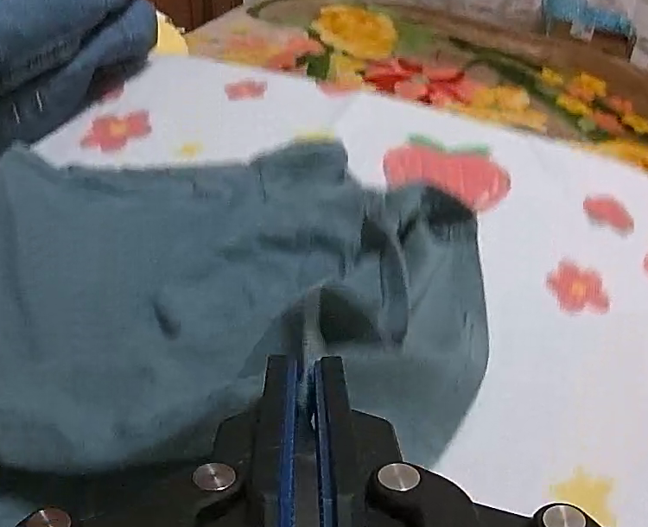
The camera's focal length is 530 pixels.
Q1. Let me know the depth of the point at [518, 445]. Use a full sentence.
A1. The range from the camera to the point at [518, 445] is 193 millimeters.

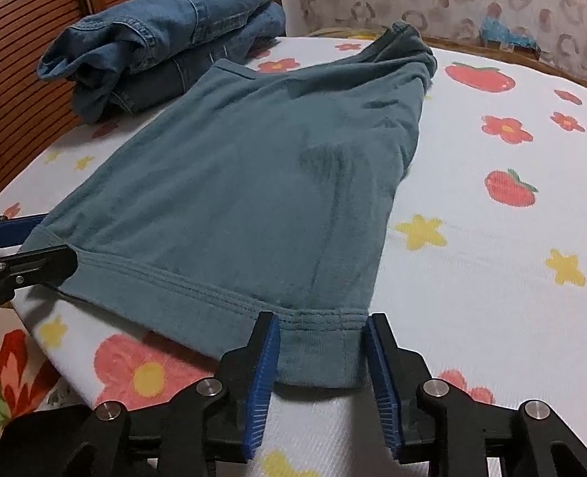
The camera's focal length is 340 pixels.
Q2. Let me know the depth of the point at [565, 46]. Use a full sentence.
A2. The range from the camera to the point at [565, 46] is 1217 millimeters.

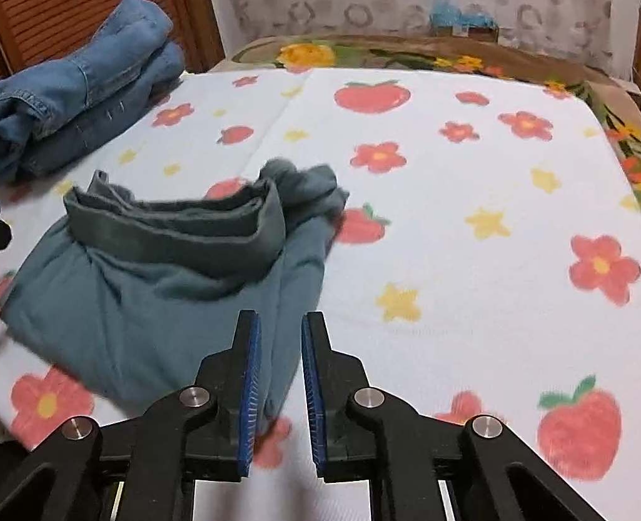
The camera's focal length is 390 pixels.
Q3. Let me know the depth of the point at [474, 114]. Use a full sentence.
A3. The range from the camera to the point at [474, 114] is 353 millimeters.

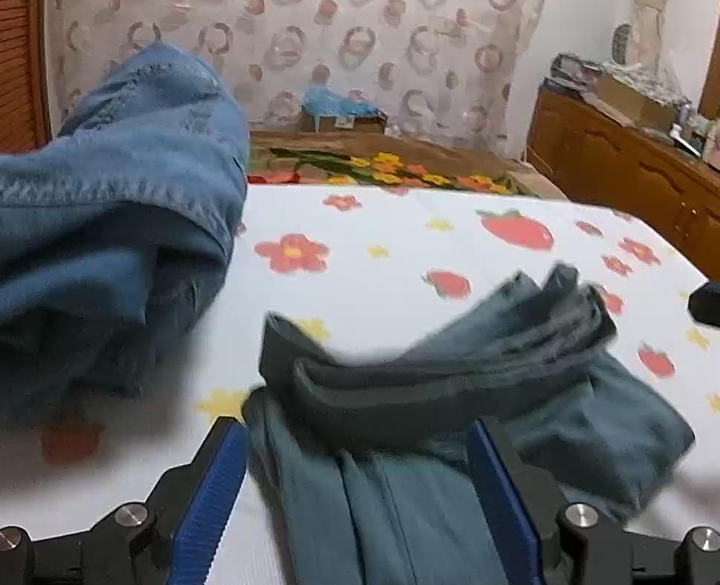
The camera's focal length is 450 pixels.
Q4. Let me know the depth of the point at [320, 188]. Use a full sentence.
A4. The range from the camera to the point at [320, 188] is 431 millimeters.

